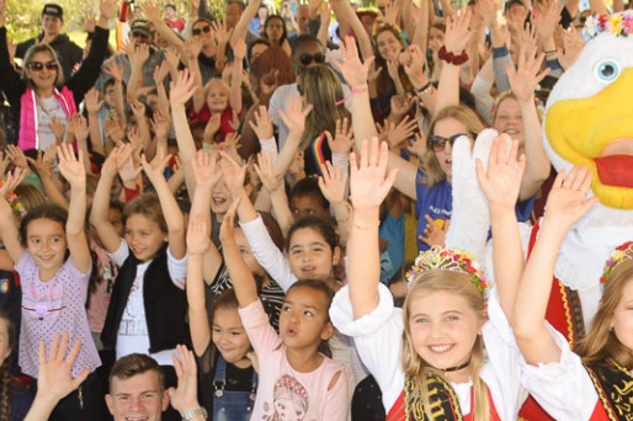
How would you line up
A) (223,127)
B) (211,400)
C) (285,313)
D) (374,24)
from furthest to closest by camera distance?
(374,24) → (223,127) → (211,400) → (285,313)

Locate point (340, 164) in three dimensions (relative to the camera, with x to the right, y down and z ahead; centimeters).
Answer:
(10, -19, 398)

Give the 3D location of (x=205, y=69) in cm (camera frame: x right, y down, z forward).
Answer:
(-85, -109, 756)

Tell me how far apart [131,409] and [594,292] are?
1.62m

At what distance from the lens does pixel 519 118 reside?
3.92 m

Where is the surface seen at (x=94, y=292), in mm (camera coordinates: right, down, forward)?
(-1026, 383, 4581)

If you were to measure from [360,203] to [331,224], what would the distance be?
4.29ft

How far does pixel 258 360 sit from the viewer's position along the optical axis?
3388mm

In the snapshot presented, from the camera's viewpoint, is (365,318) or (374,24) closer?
(365,318)

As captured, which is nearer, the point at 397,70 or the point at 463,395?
the point at 463,395

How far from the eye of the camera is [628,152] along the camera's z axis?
107 inches

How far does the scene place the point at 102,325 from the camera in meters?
4.60

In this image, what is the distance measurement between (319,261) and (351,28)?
3397mm

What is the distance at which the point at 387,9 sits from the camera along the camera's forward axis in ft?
24.6

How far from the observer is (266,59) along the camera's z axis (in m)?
7.25

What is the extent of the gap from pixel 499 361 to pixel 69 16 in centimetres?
2500

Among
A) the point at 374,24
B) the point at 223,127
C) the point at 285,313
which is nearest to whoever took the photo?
the point at 285,313

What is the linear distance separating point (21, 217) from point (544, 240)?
10.3ft

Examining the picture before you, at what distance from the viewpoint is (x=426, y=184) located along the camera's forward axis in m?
4.19

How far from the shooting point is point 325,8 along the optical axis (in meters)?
8.17

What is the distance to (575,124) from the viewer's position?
283cm

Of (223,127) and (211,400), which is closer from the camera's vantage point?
(211,400)

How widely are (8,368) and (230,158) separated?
1202 mm
